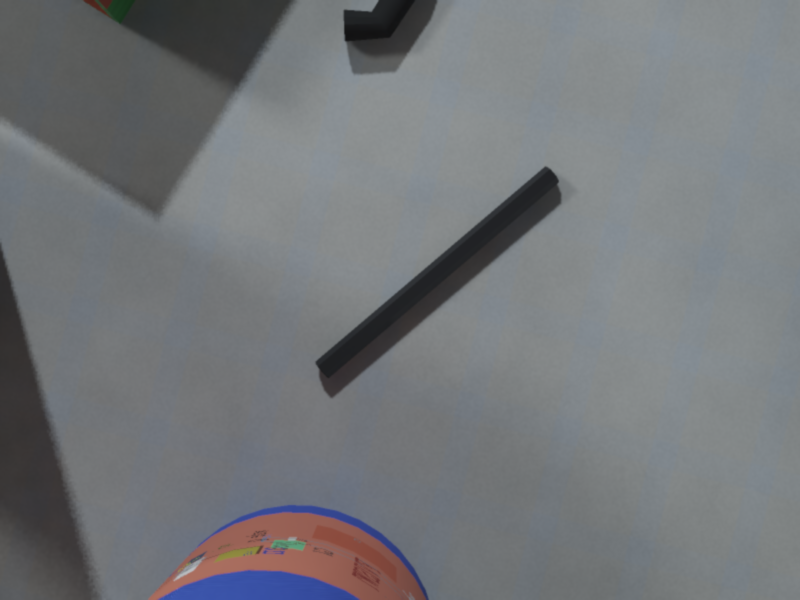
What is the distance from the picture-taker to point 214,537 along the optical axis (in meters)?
0.329

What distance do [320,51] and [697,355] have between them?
10.7 cm

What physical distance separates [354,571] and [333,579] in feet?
0.058

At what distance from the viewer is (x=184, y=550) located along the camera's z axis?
13.86 inches

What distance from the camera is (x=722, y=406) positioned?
35.3cm

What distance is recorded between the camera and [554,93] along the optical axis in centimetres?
35.4

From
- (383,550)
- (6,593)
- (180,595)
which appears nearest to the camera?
(180,595)

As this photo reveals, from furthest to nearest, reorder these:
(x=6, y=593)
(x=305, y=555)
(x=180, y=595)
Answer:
(x=6, y=593) → (x=305, y=555) → (x=180, y=595)

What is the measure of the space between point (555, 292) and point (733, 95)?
59mm

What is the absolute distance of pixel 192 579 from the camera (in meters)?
0.261

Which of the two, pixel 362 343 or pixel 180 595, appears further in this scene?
pixel 362 343

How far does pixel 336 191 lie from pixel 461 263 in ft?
0.105

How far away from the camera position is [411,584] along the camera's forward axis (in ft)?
1.058

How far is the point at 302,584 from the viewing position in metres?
0.250

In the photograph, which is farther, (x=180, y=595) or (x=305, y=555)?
(x=305, y=555)

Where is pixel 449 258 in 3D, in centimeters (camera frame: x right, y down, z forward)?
(1.1, -0.9, 34.9)

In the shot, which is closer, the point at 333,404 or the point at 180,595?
the point at 180,595

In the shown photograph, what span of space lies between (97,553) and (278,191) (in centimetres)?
8.9

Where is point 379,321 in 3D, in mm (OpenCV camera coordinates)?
(-4, 5, 349)

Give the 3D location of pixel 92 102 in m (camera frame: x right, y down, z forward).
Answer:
(-0.068, -0.044, 0.354)

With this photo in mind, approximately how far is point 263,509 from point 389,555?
36 millimetres

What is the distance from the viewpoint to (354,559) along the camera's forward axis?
293 millimetres

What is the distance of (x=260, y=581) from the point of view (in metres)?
0.247
